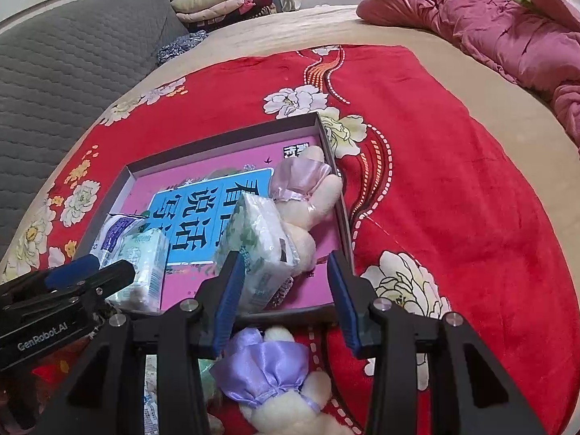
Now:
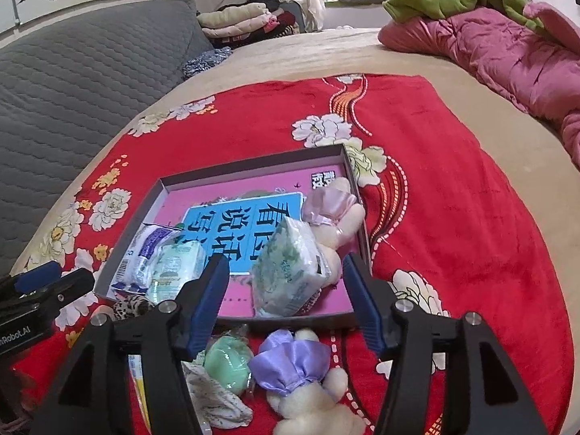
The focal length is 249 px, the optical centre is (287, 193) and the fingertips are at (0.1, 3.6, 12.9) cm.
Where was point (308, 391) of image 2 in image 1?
[282, 402]
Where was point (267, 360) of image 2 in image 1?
[231, 366]
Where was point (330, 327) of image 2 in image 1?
[308, 323]
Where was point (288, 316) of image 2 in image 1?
[254, 313]
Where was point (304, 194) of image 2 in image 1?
[273, 168]
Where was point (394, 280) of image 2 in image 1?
[382, 263]
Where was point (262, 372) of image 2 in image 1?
[227, 381]
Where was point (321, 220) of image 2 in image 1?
[290, 195]
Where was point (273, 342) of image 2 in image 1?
[239, 344]
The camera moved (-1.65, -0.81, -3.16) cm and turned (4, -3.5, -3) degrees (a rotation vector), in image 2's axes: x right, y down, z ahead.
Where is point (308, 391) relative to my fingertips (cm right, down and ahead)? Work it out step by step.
In image 1: (282, 402)
Lens distortion: large, but it mostly cancels out here
Corrected for the turn = (282, 402) rotated by (-4, 3.5, 3) degrees = (285, 433)
Disparity in y = 433 - 391 = 42 px
Pixels from centre = 433 - 193 = 240 px
Depth = (focal length * move down - pixels from centre * move ahead) / disparity = (249 * (-0.81) - 240 * (-3.16)) / 42 = (-201.69 - (-758.4)) / 42 = 556.71 / 42 = 13.3 cm
Right of the camera ~ 1.4 cm
Down from the camera ~ 13.9 cm
From the fingertips = (right, down, depth) - fingertips = (1.4, 13.9, 13.3) - (0.1, 3.6, 12.9) = (1.3, 10.3, 0.4) cm
Between the fingers? no
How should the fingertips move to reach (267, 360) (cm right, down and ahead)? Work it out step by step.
In image 1: (231, 366)
Lens distortion: too large to triangulate
Estimated depth ~ 13.6 cm
Right of the camera ~ -1.3 cm
Down from the camera ~ 10.9 cm
From the fingertips = (right, down, depth) - fingertips = (-1.3, 10.9, 13.6) - (0.1, 3.6, 12.9) = (-1.4, 7.3, 0.7) cm
Between the fingers? no
